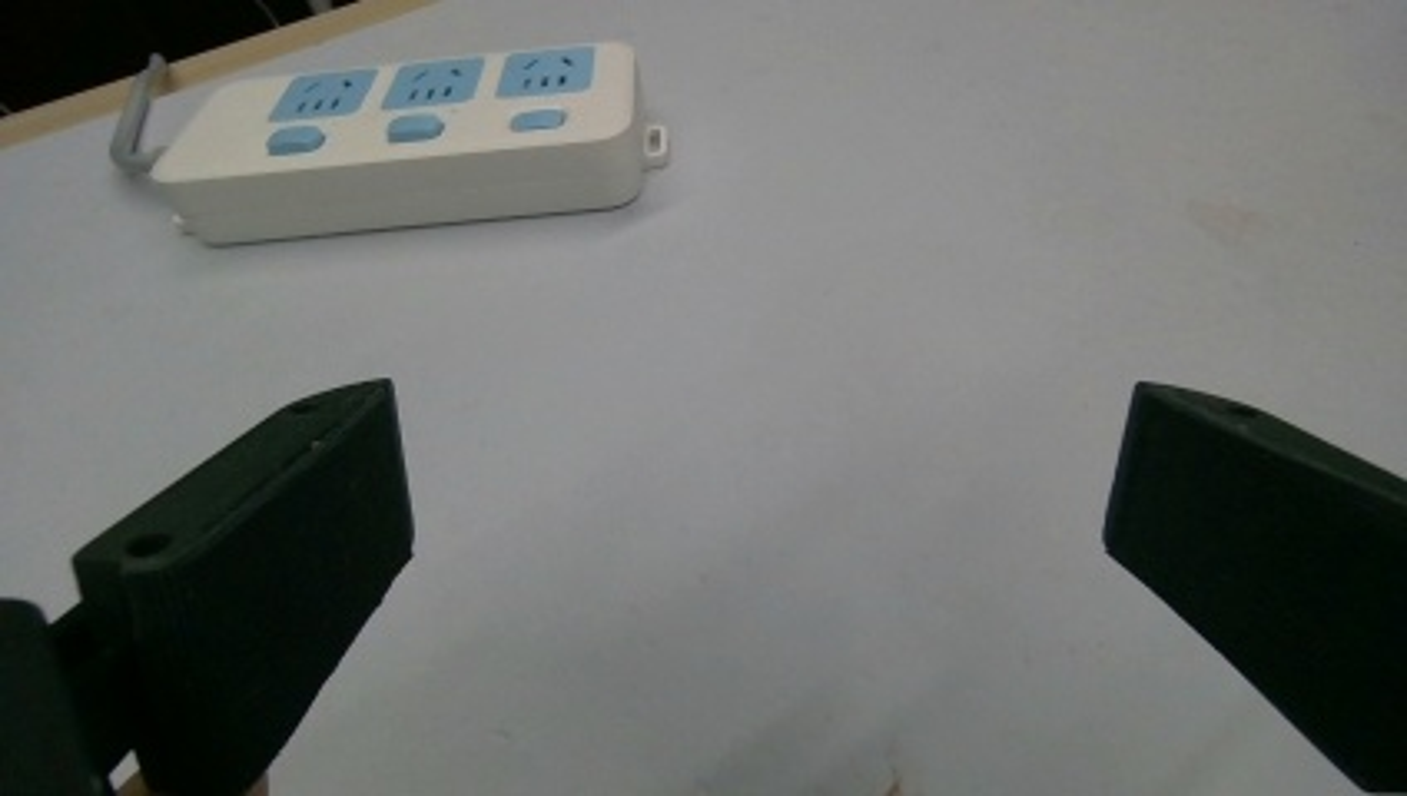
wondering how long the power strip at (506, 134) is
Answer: Best guess, 16.7 cm.
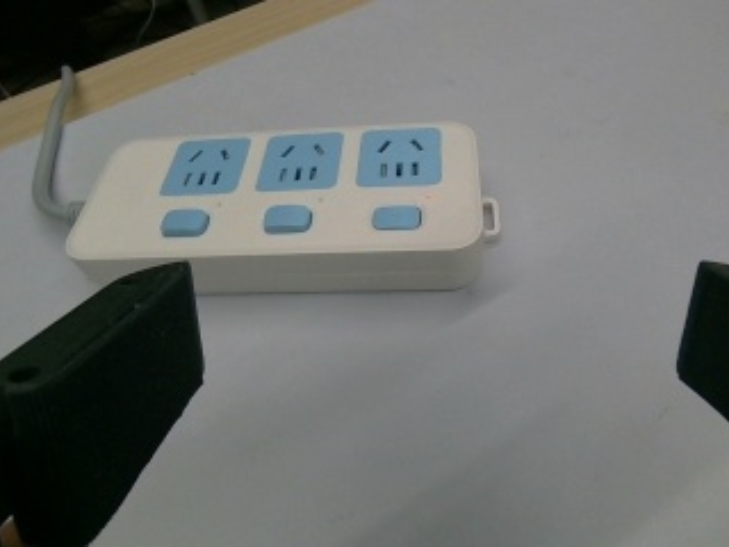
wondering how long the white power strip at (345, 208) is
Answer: Best guess, 17.5 cm.
